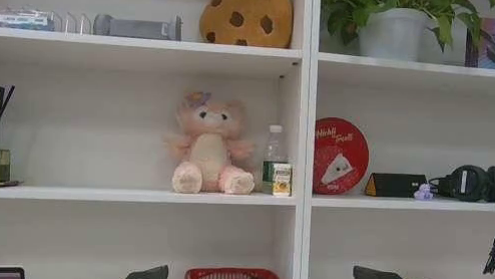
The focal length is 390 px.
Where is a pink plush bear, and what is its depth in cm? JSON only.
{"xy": [210, 124], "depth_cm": 102.7}
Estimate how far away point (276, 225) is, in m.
1.145
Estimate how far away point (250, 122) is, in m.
1.151
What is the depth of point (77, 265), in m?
1.102
